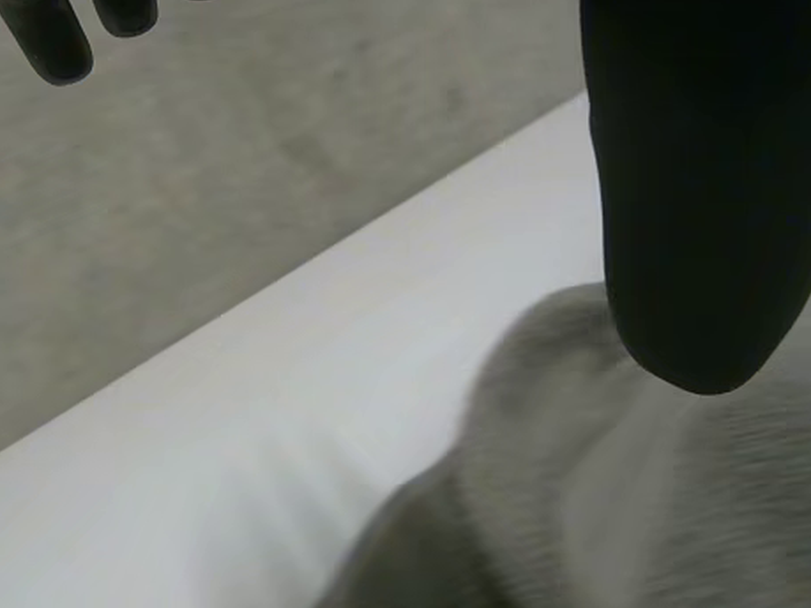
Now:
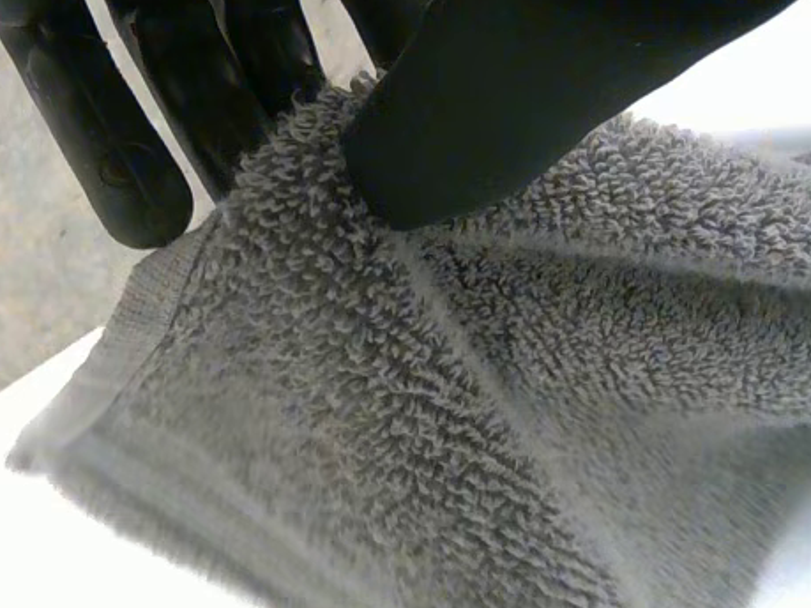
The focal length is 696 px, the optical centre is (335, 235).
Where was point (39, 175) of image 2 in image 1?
[69, 217]
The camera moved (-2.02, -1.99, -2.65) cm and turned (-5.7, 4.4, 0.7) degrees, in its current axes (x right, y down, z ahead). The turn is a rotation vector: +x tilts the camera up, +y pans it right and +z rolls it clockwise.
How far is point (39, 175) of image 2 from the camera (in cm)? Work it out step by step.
In image 1: (69, 217)
Lens distortion: small
With the camera's turn undone = (69, 217) rotated by (5.7, -4.4, -0.7) degrees = (3, 149)
Shift in x = 3 − 39 = -36 px
Pixels from centre = 3 − 335 = -332 px
Depth = (focal length × move right − pixels from centre × move ahead) ÷ shift = (696 × (-2.02) − (-332) × (-2.65)) ÷ (-36) = (-1405.92 − 879.8) ÷ (-36) = -2285.72 ÷ (-36) = 63.5 cm
